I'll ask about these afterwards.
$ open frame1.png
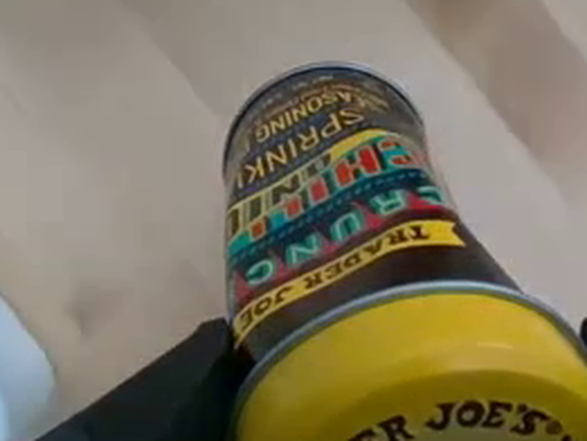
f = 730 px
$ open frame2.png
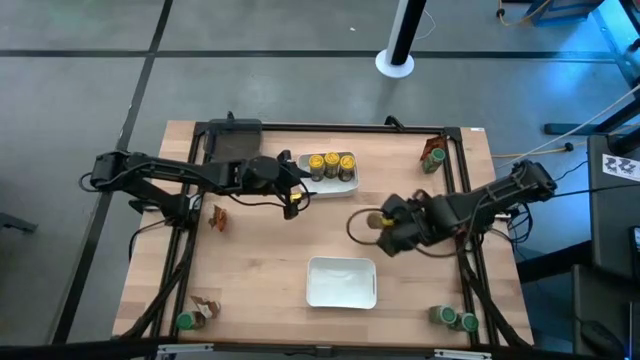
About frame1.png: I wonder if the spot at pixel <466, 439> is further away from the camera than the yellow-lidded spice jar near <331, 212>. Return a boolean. false
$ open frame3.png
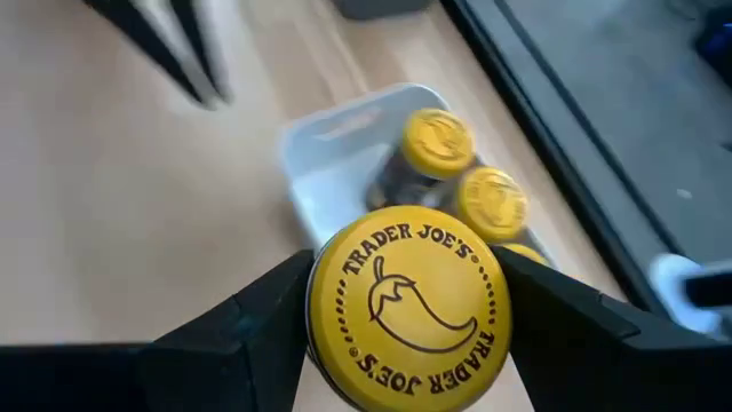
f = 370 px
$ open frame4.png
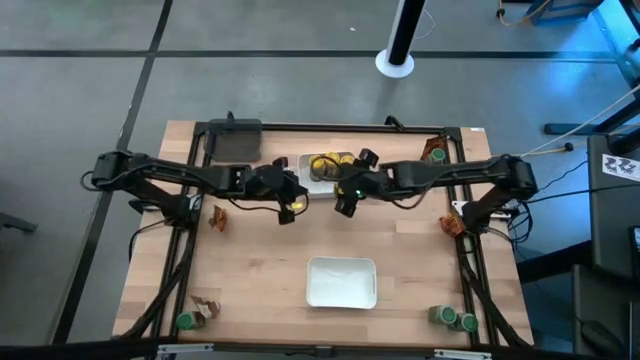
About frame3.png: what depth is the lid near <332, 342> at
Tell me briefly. 0.08 m.
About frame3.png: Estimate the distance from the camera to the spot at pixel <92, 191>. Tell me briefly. Estimated at 0.28 m.
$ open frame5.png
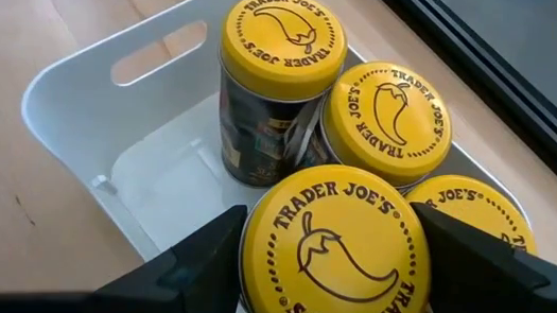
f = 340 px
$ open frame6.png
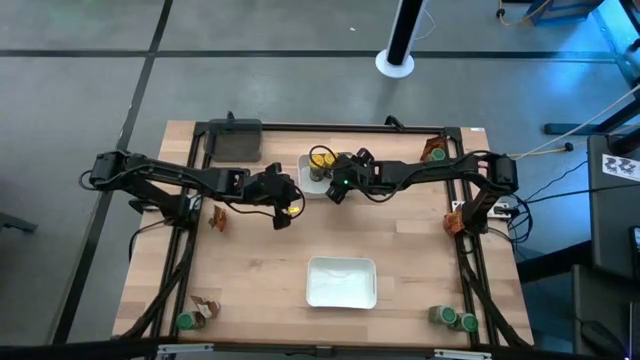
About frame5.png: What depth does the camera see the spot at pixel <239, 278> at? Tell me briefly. It's about 0.08 m away.
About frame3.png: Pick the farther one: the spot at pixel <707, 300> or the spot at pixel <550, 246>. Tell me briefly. I think the spot at pixel <707, 300>.
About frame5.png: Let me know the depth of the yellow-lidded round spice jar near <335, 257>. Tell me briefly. Approximately 0.08 m.
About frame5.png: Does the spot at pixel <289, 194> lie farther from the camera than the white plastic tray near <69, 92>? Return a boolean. false
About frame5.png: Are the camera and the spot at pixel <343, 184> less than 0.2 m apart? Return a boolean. true
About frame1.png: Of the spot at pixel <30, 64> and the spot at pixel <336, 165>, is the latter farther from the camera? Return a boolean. false
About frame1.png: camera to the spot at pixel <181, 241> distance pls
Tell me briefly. About 0.30 m.
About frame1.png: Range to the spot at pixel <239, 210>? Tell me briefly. Estimated at 0.13 m.
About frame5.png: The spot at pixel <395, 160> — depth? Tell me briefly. I'd estimate 0.11 m.
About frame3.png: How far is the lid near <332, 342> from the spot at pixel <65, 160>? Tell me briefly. My estimate is 0.31 m.
